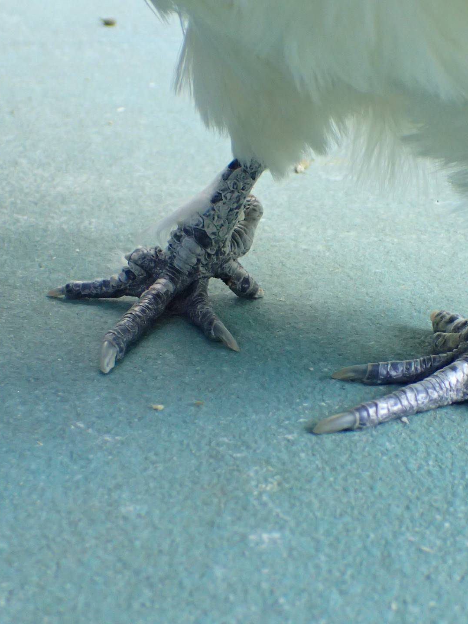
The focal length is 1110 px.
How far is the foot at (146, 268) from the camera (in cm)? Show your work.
Endpoints: (69, 299), (259, 164)
Actual span ≈ 8.3 cm
Apparent span = √((259 − 69)² + (299 − 164)²) = 233 px
Depth = focal length × actual span ÷ apparent span = 1110 × 8.3 ÷ 233 = 39.5 cm
